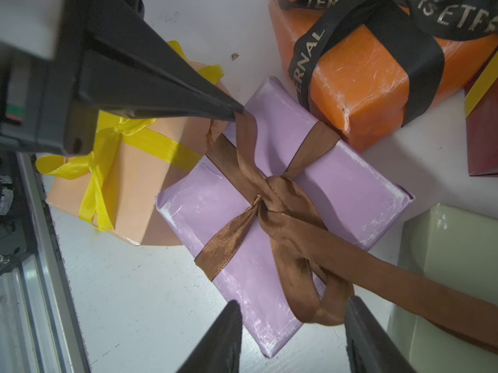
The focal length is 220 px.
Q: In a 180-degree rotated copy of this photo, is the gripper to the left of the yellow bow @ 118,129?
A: Yes.
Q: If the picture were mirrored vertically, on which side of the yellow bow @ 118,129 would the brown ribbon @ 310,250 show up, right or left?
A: Right.
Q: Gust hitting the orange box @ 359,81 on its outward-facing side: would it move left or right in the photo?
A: Left.
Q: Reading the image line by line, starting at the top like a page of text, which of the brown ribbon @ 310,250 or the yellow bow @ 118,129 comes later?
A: The brown ribbon.
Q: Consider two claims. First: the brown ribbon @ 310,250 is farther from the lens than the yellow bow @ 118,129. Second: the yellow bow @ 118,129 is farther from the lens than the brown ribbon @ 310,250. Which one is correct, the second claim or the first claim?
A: The second claim.
